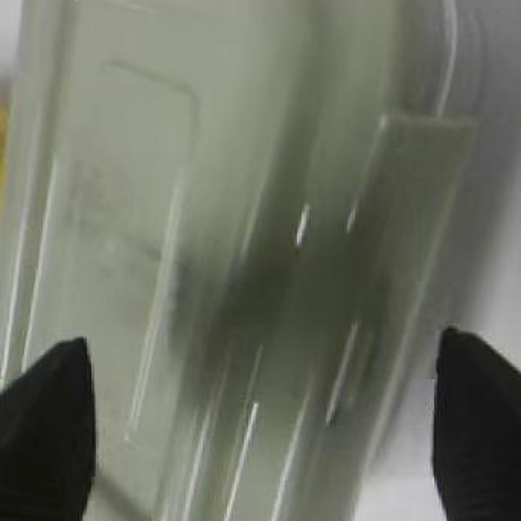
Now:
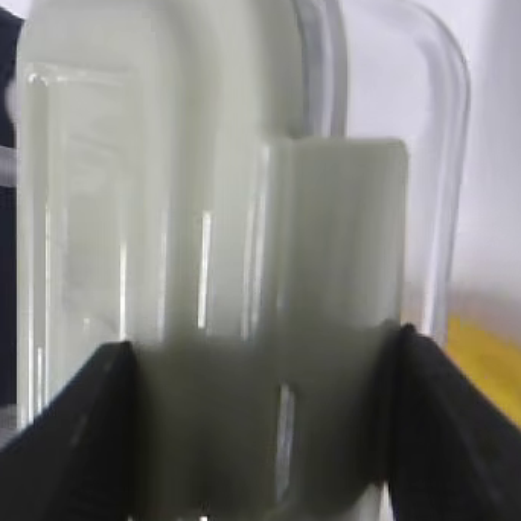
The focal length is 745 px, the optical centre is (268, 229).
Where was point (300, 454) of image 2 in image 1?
moved
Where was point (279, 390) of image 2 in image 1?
moved
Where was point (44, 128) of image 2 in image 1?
moved
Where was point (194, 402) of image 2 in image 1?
moved
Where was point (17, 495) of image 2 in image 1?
on the gripper
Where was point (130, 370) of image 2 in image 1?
on the gripper
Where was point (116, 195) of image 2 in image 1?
moved
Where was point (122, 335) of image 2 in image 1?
moved
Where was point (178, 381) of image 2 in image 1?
moved
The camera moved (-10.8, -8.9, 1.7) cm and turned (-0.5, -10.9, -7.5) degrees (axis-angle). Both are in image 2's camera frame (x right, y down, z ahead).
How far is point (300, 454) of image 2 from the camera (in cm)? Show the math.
Same point in image 1: it moved, so can't triangulate
Depth by eye ≈ 9.8 cm
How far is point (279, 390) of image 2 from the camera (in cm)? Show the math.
Same point in image 1: it moved, so can't triangulate
Depth by eye ≈ 9.5 cm
